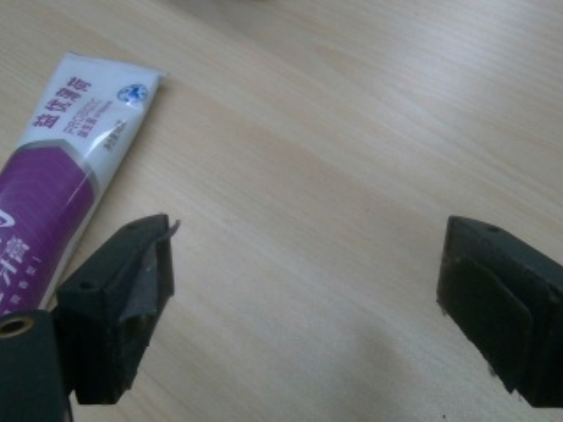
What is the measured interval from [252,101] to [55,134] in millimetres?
87

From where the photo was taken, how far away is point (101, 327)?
63 millimetres

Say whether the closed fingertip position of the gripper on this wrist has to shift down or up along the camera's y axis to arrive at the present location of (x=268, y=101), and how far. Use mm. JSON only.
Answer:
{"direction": "up", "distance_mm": 60}

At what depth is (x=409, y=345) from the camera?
0.131 m

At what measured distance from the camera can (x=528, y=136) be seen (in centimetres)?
18.5

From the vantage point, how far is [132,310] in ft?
0.238

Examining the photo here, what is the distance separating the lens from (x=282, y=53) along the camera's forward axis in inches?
8.02

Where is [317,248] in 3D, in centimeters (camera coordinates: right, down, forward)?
(1.4, 1.4, 14.7)

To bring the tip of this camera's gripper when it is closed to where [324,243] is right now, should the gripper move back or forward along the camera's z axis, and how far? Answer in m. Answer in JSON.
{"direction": "forward", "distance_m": 0.036}

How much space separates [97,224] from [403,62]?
172mm

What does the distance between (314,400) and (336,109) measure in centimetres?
12.7

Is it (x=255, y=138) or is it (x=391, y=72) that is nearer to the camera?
(x=255, y=138)

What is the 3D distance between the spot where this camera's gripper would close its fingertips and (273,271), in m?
0.033

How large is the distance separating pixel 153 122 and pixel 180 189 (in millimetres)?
40

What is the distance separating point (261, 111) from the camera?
181 mm

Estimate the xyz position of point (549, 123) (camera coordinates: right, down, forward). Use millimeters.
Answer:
(132, -43, 190)

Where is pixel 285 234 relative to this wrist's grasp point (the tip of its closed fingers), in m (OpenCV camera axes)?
(-0.004, 0.003, 0.036)

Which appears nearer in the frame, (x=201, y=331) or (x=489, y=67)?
(x=201, y=331)

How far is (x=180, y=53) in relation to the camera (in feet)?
0.650

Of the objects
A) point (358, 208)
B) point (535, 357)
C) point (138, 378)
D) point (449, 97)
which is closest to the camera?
point (535, 357)

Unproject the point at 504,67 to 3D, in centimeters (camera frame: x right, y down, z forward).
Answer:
(12.1, -7.8, 21.0)

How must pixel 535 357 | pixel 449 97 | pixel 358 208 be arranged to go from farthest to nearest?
pixel 449 97
pixel 358 208
pixel 535 357

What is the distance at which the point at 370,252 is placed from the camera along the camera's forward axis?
0.148 metres

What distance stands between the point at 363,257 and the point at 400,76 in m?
0.108

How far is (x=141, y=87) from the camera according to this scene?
16.6 centimetres

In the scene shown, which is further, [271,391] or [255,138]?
[255,138]
